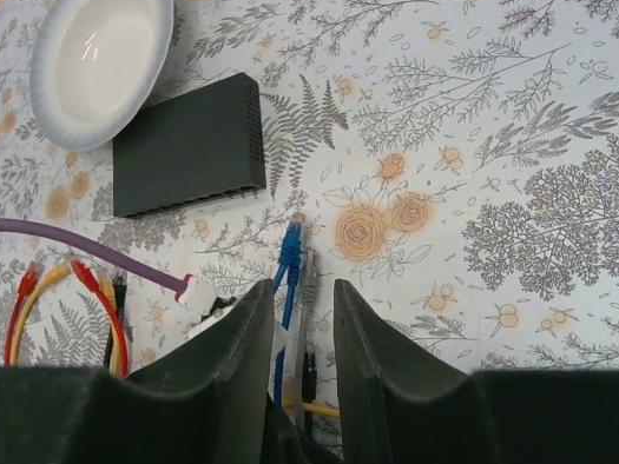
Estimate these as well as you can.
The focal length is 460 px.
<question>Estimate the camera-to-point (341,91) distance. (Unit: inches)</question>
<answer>About 14.9 inches.</answer>
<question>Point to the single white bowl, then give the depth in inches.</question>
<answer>(104,48), 19.7 inches</answer>
